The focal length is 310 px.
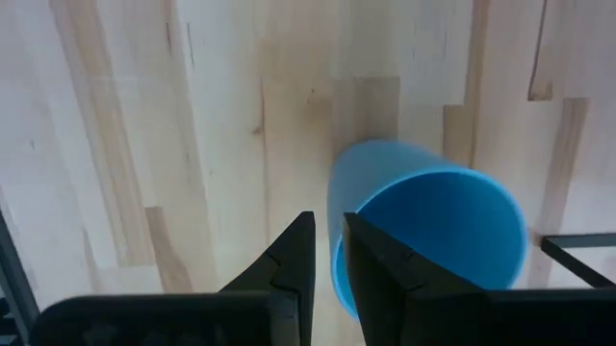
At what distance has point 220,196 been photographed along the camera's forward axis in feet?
0.739

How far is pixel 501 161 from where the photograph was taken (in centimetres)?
22.4

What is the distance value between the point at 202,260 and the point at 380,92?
7.09 inches

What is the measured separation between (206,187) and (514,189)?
22.6 cm

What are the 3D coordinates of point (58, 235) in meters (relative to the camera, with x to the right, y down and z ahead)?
(-0.184, 0.048, 0.231)

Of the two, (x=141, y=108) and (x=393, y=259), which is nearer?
(x=393, y=259)

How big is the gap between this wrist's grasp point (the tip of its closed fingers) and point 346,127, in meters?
0.116

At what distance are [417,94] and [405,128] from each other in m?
0.023

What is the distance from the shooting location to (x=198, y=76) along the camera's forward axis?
19.9 centimetres

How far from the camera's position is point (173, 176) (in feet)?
0.720

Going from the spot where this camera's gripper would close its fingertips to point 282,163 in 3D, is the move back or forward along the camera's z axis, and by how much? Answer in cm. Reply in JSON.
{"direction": "forward", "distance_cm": 11.0}

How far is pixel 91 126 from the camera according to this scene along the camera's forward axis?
20.7cm

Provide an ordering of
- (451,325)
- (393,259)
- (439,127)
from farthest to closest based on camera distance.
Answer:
1. (439,127)
2. (393,259)
3. (451,325)

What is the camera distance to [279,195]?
22.6cm

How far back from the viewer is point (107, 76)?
19.7 cm

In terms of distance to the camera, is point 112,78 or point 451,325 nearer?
point 451,325

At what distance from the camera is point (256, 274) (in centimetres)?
6.3

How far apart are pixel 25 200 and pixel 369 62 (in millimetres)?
257

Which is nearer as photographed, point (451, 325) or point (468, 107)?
point (451, 325)

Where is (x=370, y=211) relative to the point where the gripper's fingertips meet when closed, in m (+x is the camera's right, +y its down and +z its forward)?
(0.034, 0.010, 0.111)

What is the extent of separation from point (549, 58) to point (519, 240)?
146 mm

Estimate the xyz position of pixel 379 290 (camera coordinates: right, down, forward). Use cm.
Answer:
(1.8, 2.9, 7.5)

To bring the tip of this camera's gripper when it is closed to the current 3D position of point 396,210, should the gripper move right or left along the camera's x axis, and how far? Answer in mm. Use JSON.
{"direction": "right", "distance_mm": 49}

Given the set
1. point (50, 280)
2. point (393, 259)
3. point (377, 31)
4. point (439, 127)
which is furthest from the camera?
point (50, 280)

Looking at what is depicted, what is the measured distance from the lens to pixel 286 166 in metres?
0.220

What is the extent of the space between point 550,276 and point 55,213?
38.8 cm

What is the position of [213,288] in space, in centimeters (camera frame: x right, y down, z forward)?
(-7.4, 9.3, 24.9)
